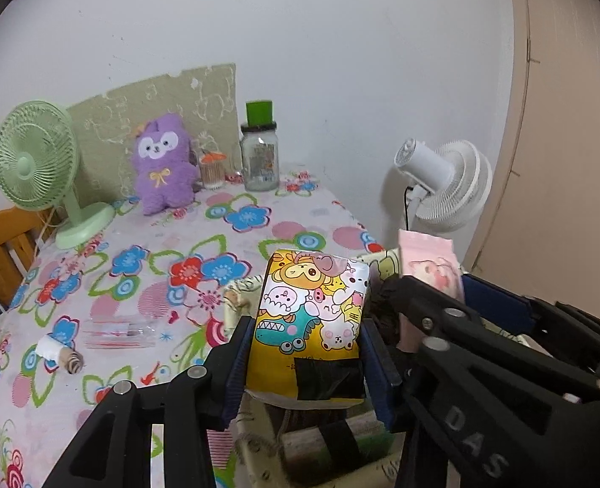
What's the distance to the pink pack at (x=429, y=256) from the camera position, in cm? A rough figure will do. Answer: Estimated at 14 centimetres.
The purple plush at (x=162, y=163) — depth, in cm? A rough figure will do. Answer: I'd say 46 centimetres.
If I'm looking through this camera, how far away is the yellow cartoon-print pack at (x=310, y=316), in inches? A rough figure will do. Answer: About 4 inches.
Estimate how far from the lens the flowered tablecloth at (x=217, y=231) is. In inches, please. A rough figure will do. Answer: 17 inches.
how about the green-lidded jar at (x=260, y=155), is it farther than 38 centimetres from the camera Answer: Yes.
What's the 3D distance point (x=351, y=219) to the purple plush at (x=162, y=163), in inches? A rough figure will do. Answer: Roughly 15 inches.
